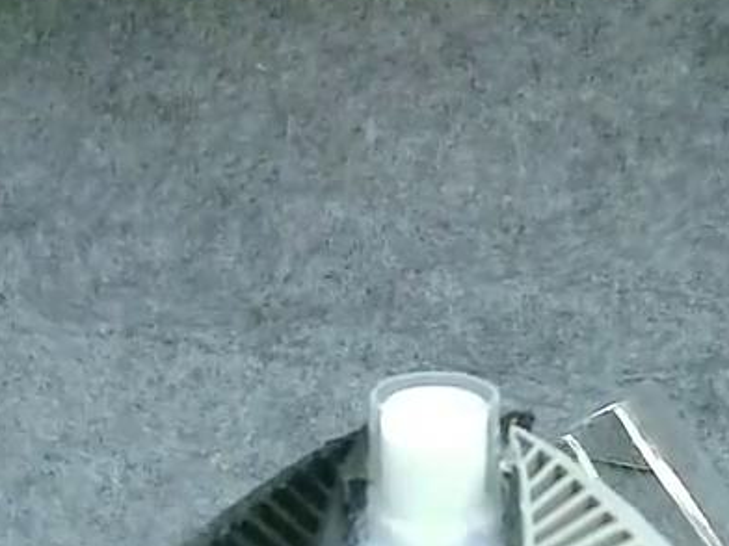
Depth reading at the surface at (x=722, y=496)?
around 235 mm
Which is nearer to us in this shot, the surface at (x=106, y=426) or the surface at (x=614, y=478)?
the surface at (x=614, y=478)
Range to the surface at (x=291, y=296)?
around 292 mm
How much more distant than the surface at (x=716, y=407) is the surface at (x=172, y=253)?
around 71 mm
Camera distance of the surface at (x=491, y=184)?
around 275 mm
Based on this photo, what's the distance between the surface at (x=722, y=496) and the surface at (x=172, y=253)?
around 202 mm
